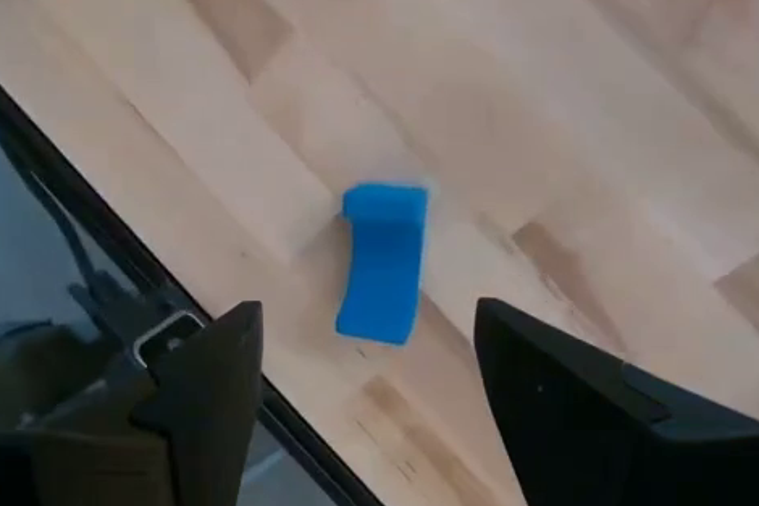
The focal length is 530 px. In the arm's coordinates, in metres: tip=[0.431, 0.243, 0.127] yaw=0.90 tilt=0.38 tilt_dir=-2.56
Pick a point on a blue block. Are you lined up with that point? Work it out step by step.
Blue block: pixel (385, 207)
Spot straight below the gripper: (456, 208)
Offset right in the image ~ -0.026 m
Offset up in the image ~ 0.002 m
Image right, in the arm's axes = (cos(yaw), sin(yaw)) = (cos(0.90), sin(0.90)) = (0.622, 0.783)
Image up, in the arm's axes = (-sin(yaw), cos(yaw)) = (-0.783, 0.622)
Move = offset right * image right + offset up * image up = -0.026 * (0.622, 0.783) + 0.002 * (-0.783, 0.622) = (-0.018, -0.019) m
Target = tip + move = (0.431, 0.243) + (-0.018, -0.019) = (0.413, 0.224) m
Length of the move = sqrt((-0.018)**2 + (-0.019)**2) = 0.026 m
Lined up (within 0.02 m)? 0.026 >= 0.02, so no
